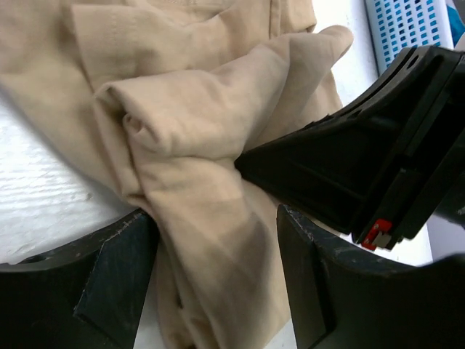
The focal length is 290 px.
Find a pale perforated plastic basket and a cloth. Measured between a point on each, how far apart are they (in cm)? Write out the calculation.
Pale perforated plastic basket: at (401, 23), depth ≈ 44.0 cm
Cloth: at (150, 92), depth ≈ 11.6 cm
Offset in the image plane ≈ 36.6 cm
Depth offset = 44.0 - 11.6 = 32.4 cm
Straight-line distance = sqrt(offset in the image plane^2 + depth offset^2) = sqrt(36.6^2 + 32.4^2) = 48.9 cm
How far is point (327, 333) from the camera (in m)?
0.076
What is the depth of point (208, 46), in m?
0.178
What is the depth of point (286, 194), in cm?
17.3
